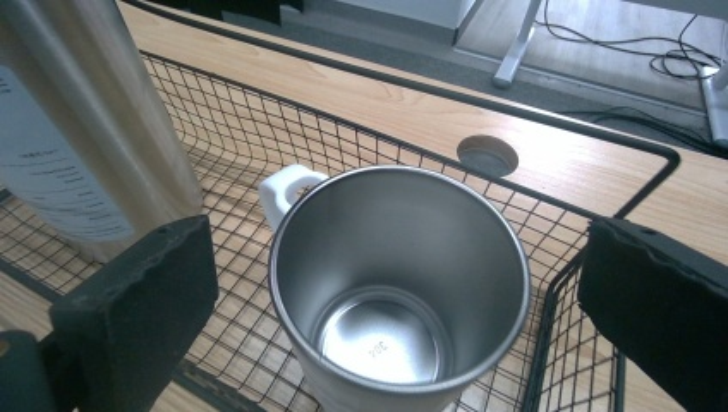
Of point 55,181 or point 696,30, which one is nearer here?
point 55,181

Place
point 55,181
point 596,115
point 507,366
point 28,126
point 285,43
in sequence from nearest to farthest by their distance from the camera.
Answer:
point 28,126, point 55,181, point 507,366, point 285,43, point 596,115

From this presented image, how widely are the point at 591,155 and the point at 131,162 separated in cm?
33.3

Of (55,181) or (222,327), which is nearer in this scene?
(55,181)

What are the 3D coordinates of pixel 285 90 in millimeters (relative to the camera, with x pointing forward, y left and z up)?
(357, 74, 110)

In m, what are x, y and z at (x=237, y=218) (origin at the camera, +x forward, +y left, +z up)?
(0.259, 0.087, -0.009)

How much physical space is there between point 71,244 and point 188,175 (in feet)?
0.252

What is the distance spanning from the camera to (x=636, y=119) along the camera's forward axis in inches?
54.21

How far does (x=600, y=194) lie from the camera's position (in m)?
0.283

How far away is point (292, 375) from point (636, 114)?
1.662 meters

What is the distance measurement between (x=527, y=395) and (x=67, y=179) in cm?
25.1

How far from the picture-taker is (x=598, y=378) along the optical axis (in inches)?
7.86

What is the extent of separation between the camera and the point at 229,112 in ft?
1.091

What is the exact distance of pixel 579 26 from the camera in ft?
5.975

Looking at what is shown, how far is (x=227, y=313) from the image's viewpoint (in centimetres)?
21.7

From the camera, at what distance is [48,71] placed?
143 millimetres

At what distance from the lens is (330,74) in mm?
375
